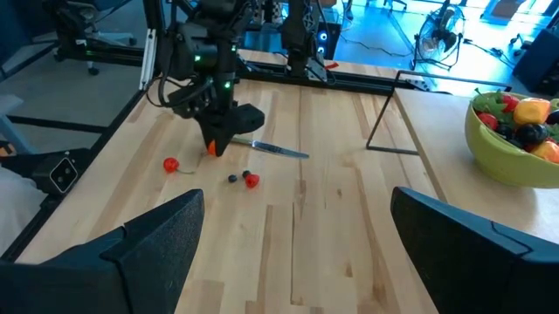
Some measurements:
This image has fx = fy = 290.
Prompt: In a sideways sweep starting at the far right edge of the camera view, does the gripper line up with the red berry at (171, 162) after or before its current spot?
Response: after

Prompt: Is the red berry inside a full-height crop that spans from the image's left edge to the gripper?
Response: yes

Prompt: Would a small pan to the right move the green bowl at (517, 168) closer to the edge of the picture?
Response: no

